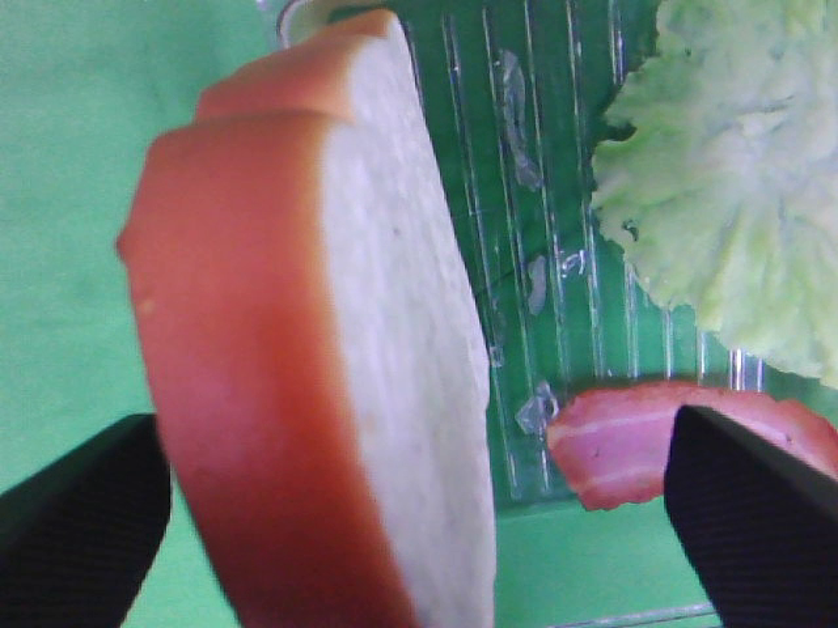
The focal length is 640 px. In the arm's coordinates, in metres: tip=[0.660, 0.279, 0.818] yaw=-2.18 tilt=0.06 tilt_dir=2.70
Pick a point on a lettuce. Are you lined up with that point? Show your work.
Lettuce: at (716, 195)
Going straight down, the gripper lands at: (410, 272)
Offset right in the image ≈ 0.090 m
Offset up in the image ≈ 0.026 m
Image right, in the arm's axes = (cos(yaw), sin(yaw)) = (cos(-2.18), sin(-2.18)) = (-0.572, -0.820)
Image up, in the arm's axes = (-sin(yaw), cos(yaw)) = (0.820, -0.572)
Move = offset right × image right + offset up × image up = 0.090 × (-0.572, -0.820) + 0.026 × (0.820, -0.572) = (-0.030, -0.089) m
Goal = tip + move = (0.660, 0.279) + (-0.030, -0.089) = (0.630, 0.190) m
Length of the move = √((-0.030)² + (-0.089)²) = 0.094 m
Lined up (within 0.02 m)? 0.094 ≥ 0.02, so no
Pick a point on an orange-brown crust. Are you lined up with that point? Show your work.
Orange-brown crust: at (223, 251)
Going straight down, the gripper lands at: (410, 272)
Offset right in the image ≈ -0.020 m
Offset up in the image ≈ 0.055 m
Image right, in the arm's axes = (cos(yaw), sin(yaw)) = (cos(-2.18), sin(-2.18)) = (-0.572, -0.820)
Image up, in the arm's axes = (-sin(yaw), cos(yaw)) = (0.820, -0.572)
Move = offset right × image right + offset up × image up = -0.020 × (-0.572, -0.820) + 0.055 × (0.820, -0.572) = (0.057, -0.015) m
Goal = tip + move = (0.660, 0.279) + (0.057, -0.015) = (0.717, 0.264) m
Length of the move = √(0.057² + (-0.015)²) = 0.059 m
Lined up (within 0.02 m)? 0.059 ≥ 0.02, so no
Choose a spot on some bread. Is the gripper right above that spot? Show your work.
Bread: at (309, 326)
Going straight down, the gripper lands at: (410, 272)
Offset right in the image ≈ -0.012 m
Offset up in the image ≈ 0.049 m, ignoring height (the point only appears below the landing spot because of the viewpoint)
Image right, in the arm's axes = (cos(yaw), sin(yaw)) = (cos(-2.18), sin(-2.18)) = (-0.572, -0.820)
Image up, in the arm's axes = (-sin(yaw), cos(yaw)) = (0.820, -0.572)
Move = offset right × image right + offset up × image up = -0.012 × (-0.572, -0.820) + 0.049 × (0.820, -0.572) = (0.047, -0.018) m
Goal = tip + move = (0.660, 0.279) + (0.047, -0.018) = (0.707, 0.261) m
Length of the move = √(0.047² + (-0.018)²) = 0.050 m
Lined up (within 0.02 m)? 0.050 ≥ 0.02, so no
